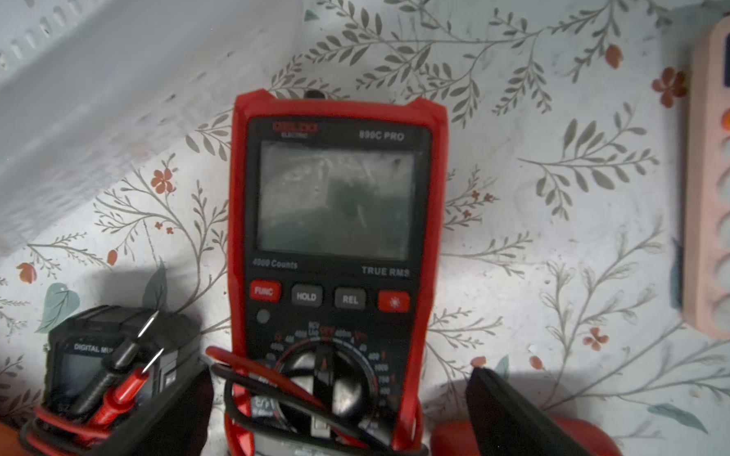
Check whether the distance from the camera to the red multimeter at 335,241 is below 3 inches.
No.
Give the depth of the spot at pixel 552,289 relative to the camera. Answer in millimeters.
157
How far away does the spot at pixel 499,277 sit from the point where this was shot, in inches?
6.1
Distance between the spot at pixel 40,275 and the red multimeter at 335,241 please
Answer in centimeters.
18.5
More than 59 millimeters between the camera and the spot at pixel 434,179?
Yes.
